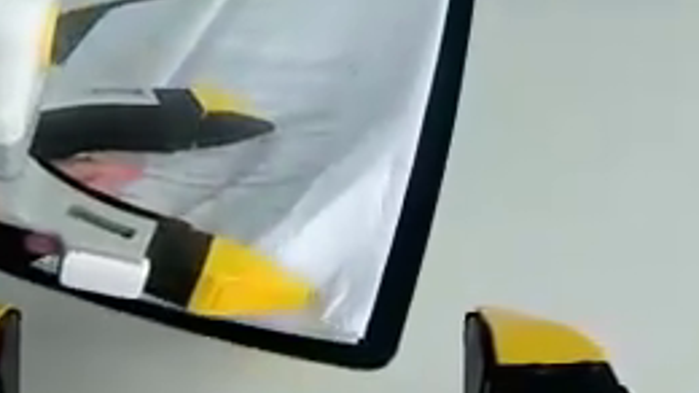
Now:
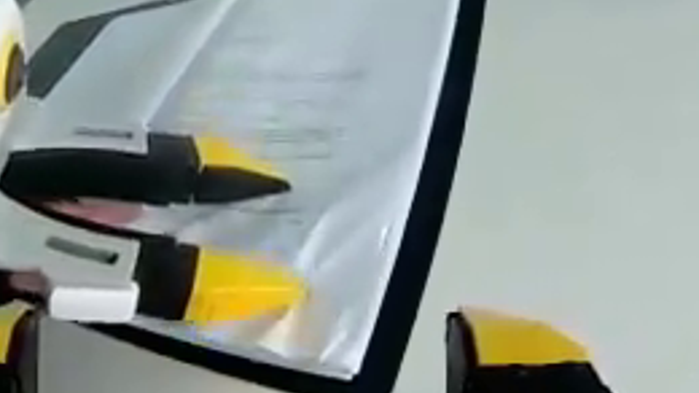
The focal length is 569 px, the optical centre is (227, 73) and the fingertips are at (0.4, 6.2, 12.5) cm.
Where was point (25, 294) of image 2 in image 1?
[37, 259]
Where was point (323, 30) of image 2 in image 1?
[318, 22]
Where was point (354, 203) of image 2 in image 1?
[352, 187]
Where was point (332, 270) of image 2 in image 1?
[332, 249]
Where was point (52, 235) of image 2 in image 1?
[74, 204]
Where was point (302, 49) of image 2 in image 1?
[298, 40]
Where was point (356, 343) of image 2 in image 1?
[358, 311]
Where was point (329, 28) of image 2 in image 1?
[324, 20]
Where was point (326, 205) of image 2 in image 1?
[325, 189]
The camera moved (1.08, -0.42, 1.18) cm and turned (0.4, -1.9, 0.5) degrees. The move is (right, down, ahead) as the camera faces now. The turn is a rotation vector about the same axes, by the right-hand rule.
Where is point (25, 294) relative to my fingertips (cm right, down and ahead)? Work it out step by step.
Match in image 1: (37, 259)
Lens distortion: too large to triangulate
Depth ≈ 18.9 cm
Right of the camera ≈ -7.5 cm
Down from the camera ≈ 8.1 cm
From the fingertips = (right, down, depth) − fingertips = (-7.5, 8.1, 18.9) − (0.4, 6.2, 12.5) = (-7.9, 1.9, 6.4) cm
Between the fingers? no
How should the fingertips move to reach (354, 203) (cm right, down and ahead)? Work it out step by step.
Match in image 1: (352, 187)
Lens distortion: small
Without the rotation = (352, 187) rotated by (-0.4, 1.9, -0.5) degrees = (373, 191)
Disparity in x = 373 − 354 = 19 px
Pixels from centre = 373 − 227 = 146 px
Depth = (focal length × move right − pixels from centre × move ahead) / disparity = (569 × 1.08 − 146 × 1.18) / 19 = (614.52 − 172.28) / 19 = 442.24 / 19 = 23.3 cm
Right of the camera ≈ 5.4 cm
Down from the camera ≈ 5.5 cm
From the fingertips = (right, down, depth) − fingertips = (5.4, 5.5, 23.3) − (0.4, 6.2, 12.5) = (5.0, -0.7, 10.8) cm
Between the fingers? no
